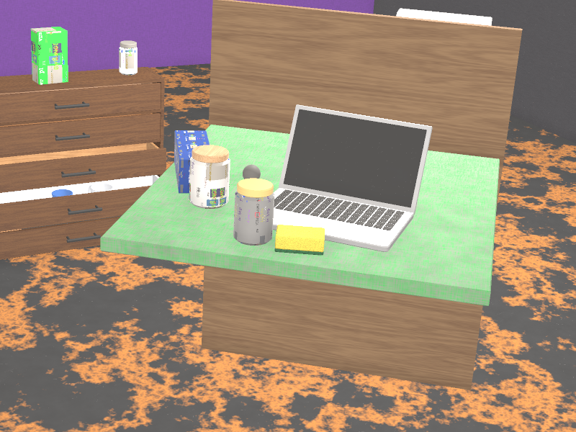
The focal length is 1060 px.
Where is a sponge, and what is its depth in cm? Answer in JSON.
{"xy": [299, 240], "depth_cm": 197.6}
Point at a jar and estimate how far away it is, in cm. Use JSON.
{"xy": [209, 176], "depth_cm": 213.8}
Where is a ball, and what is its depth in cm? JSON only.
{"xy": [251, 172], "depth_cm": 230.4}
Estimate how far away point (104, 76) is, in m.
3.550
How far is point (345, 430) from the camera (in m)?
2.639
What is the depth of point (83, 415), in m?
2.629
